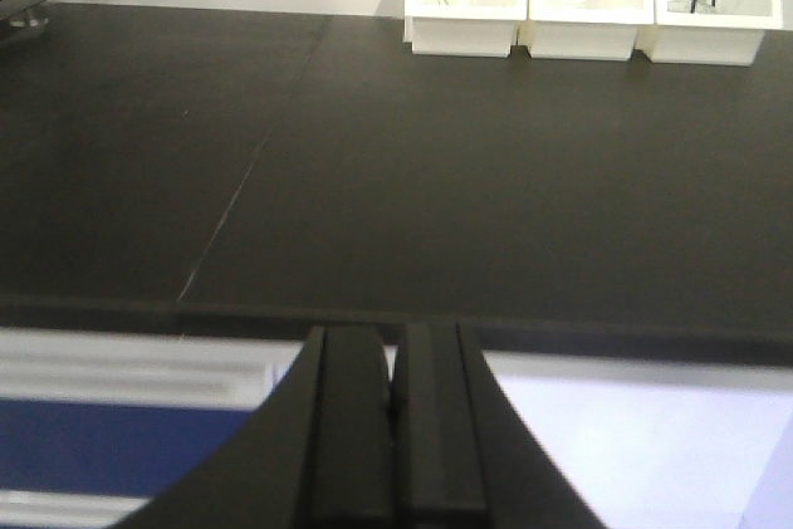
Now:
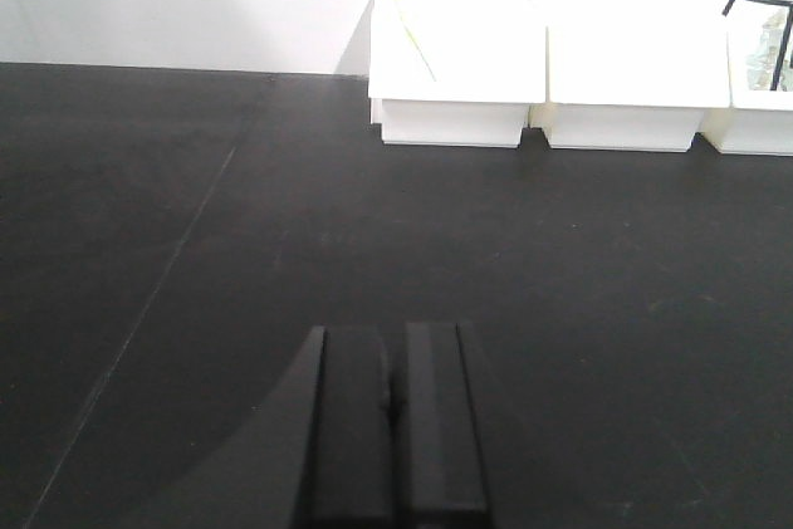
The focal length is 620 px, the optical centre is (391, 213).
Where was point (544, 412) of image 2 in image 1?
[504, 160]
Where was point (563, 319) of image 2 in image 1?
[522, 130]
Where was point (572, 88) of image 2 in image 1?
[545, 8]
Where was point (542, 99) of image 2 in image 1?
[524, 17]
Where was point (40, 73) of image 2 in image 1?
[161, 11]
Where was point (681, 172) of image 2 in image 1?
[620, 70]
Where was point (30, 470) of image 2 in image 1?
[232, 167]
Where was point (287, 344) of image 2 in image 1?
[358, 133]
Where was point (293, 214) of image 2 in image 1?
[354, 83]
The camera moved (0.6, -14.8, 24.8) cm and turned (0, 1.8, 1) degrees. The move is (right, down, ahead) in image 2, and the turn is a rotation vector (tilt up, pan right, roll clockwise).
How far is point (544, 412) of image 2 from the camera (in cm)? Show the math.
In image 1: (504, 160)
Lens distortion: small
Corrected for the turn = (504, 160) rotated by (0, -1.8, -1) degrees = (483, 158)
Parallax in y = 158 - 412 = -254 px
Pixels from centre = 158 - 213 = -55 px
Depth = (focal length · move down - pixels from centre · move ahead) / parallax = (620 · (-14.8) - (-55) · 24.8) / (-254) = (-9176 - (-1364)) / (-254) = -7812 / (-254) = 30.8 cm
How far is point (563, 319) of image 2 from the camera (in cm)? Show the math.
In image 1: (522, 130)
Lens distortion: small
Corrected for the turn = (522, 130) rotated by (0, -1.8, -1) degrees = (500, 128)
Parallax in y = 128 - 319 = -191 px
Pixels from centre = 128 - 213 = -85 px
Depth = (focal length · move down - pixels from centre · move ahead) / parallax = (620 · (-14.8) - (-85) · 24.8) / (-191) = (-9176 - (-2108)) / (-191) = -7068 / (-191) = 37.0 cm
